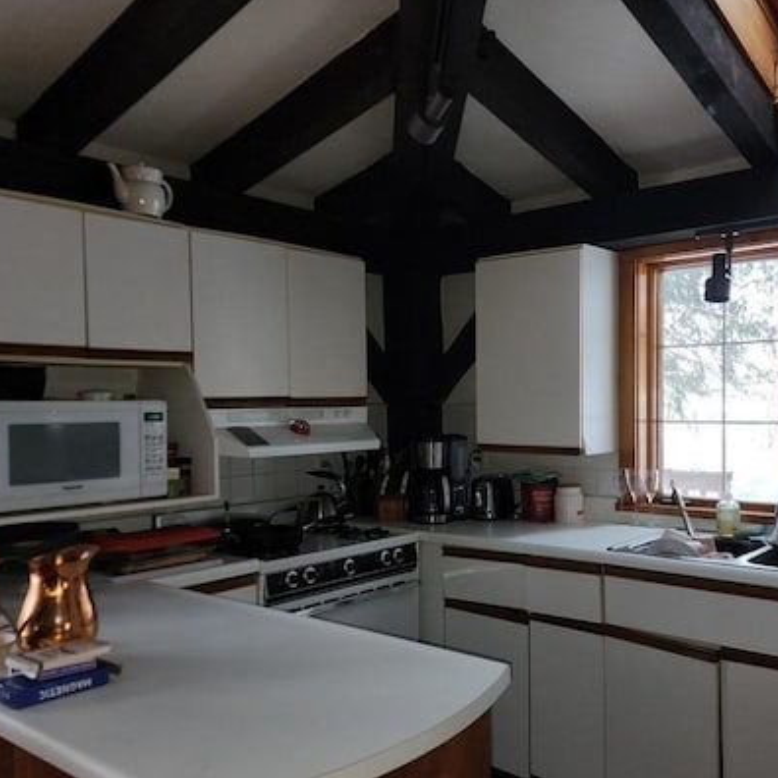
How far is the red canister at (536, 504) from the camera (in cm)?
345.5
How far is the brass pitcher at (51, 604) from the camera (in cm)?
162.1
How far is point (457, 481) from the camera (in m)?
3.500
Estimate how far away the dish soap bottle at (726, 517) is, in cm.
300.4
